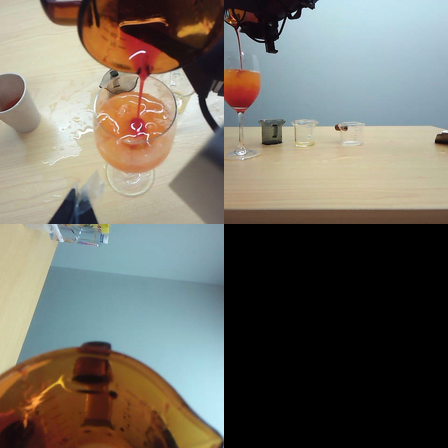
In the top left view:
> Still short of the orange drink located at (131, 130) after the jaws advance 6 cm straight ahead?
Yes
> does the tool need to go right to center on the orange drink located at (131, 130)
Yes
